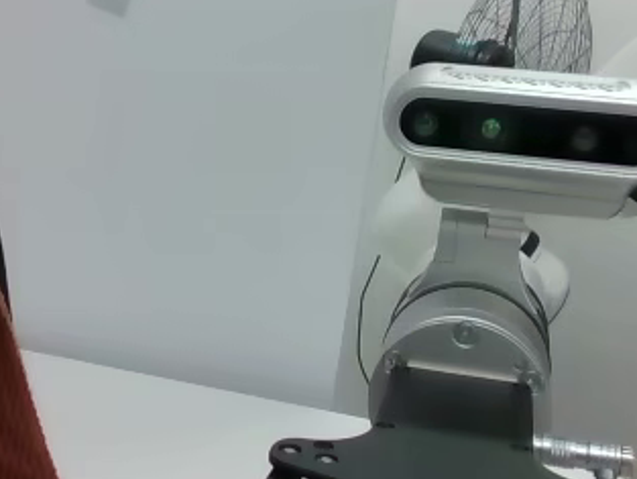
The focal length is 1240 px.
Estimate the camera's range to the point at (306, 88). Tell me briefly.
Estimated at 86.8 centimetres.

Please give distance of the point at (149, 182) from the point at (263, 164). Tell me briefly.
8.3 centimetres

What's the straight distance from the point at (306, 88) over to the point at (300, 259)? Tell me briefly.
About 12.2 centimetres apart.

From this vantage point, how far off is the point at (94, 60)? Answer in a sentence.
Its depth is about 86.6 centimetres.

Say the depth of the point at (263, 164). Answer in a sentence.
That's 87.8 centimetres.

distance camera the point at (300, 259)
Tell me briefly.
Estimated at 88.8 centimetres.

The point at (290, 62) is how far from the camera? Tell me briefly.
86.4 centimetres or so.

